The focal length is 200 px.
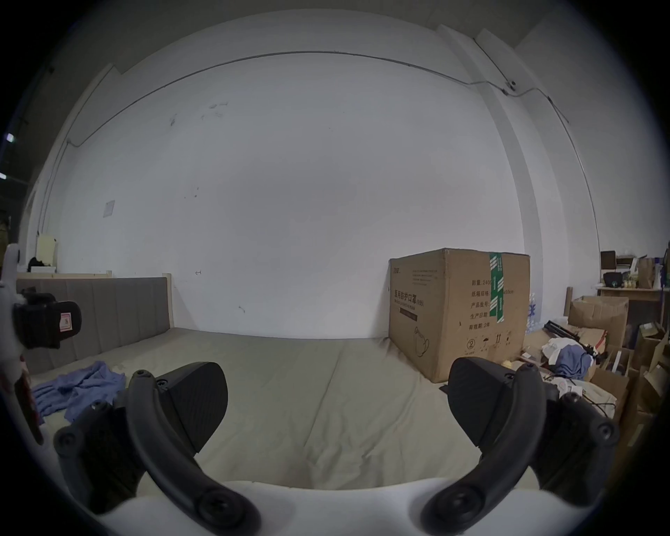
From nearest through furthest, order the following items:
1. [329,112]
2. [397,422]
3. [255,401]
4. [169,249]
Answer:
[397,422], [255,401], [169,249], [329,112]

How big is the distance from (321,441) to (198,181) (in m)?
1.624

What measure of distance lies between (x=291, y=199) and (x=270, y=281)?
1.743ft

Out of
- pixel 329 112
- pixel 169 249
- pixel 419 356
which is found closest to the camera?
pixel 419 356

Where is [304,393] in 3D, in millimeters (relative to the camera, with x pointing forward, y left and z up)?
(560, 98, -406)

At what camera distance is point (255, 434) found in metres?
0.340

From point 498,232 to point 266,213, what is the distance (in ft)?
5.882

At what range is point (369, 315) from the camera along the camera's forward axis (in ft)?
3.940

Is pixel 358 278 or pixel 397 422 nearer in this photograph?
pixel 397 422

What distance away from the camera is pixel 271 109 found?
3.921 feet

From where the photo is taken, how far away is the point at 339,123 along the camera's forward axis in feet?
4.001

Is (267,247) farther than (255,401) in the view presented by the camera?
Yes

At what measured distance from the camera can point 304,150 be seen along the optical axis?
1.200m

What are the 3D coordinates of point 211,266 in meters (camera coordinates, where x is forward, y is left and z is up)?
(1.140, 0.807, 0.011)

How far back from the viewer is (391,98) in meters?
1.243

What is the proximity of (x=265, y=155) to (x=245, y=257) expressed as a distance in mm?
720

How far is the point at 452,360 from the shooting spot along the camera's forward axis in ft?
1.947

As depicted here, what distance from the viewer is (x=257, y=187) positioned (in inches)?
46.26

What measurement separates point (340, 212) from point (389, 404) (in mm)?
1048

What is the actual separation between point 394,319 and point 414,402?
0.645m

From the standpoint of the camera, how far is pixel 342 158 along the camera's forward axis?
121.3cm

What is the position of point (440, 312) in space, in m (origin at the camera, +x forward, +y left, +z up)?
(0.621, -0.370, -0.153)

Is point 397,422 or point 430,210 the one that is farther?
point 430,210
